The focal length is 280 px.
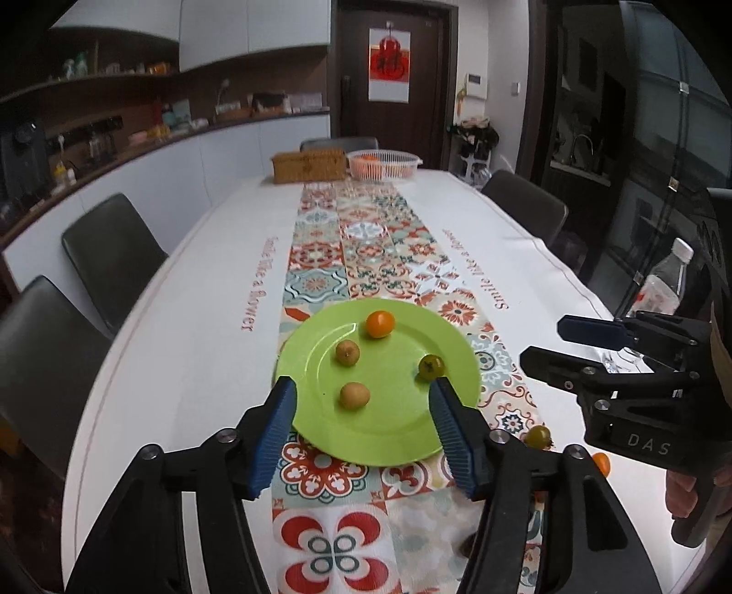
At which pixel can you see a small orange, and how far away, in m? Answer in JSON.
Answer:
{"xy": [380, 323], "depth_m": 0.328}

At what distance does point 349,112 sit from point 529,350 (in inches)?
92.05

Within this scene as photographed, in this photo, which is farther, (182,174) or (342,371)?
(182,174)

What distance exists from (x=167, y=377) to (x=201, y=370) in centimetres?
5.2

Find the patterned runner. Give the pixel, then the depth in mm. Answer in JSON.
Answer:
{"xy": [330, 283], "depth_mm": 436}

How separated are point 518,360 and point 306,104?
6.717 feet

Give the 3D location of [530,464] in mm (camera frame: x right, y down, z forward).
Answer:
(49, 45, 62)

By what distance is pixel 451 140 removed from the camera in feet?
6.258

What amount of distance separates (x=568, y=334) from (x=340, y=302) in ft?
0.989

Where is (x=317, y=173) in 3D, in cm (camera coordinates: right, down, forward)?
(-15.2, -46.5, 86.5)

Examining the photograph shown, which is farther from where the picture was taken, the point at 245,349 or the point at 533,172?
the point at 533,172

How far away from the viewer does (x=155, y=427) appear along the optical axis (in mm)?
235

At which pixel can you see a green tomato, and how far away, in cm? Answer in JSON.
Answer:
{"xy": [431, 367], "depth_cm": 28.0}

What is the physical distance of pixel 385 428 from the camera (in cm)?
25.2

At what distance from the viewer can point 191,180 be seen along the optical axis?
1.344 metres

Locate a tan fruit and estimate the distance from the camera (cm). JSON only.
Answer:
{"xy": [354, 395], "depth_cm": 25.6}

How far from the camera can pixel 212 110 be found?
1.459 meters

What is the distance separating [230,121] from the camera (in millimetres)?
1398

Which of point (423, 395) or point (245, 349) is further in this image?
point (245, 349)

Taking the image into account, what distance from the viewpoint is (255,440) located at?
7.8cm

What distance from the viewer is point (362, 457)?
0.714ft

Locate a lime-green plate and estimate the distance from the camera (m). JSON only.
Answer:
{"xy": [389, 438], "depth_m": 0.237}
